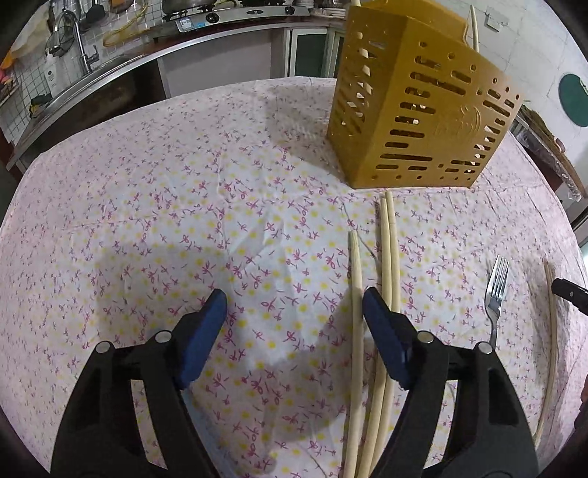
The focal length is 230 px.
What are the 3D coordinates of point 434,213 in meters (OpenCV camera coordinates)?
(0.117, -0.021, 0.162)

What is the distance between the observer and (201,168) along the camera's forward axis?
0.163m

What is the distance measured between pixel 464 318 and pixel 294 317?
0.393 feet

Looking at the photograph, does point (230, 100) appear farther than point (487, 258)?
Yes

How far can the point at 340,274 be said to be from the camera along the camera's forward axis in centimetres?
13.1

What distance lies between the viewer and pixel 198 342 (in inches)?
2.89

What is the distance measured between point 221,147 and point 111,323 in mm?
161

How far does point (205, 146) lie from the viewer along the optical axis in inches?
6.96

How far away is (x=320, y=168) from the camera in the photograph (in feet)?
0.568

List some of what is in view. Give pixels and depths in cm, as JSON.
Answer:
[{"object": "yellow holder", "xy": [416, 106], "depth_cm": 10.6}]

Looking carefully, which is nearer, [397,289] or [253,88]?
[397,289]

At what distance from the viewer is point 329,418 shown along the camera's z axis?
0.090m

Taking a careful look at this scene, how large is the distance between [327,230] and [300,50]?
1.173 m

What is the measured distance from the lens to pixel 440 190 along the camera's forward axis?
177mm

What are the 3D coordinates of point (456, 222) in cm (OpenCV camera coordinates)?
(14.0, -1.3, 15.9)

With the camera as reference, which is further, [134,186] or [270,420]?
[134,186]

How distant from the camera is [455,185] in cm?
18.1

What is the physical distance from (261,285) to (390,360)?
79 mm
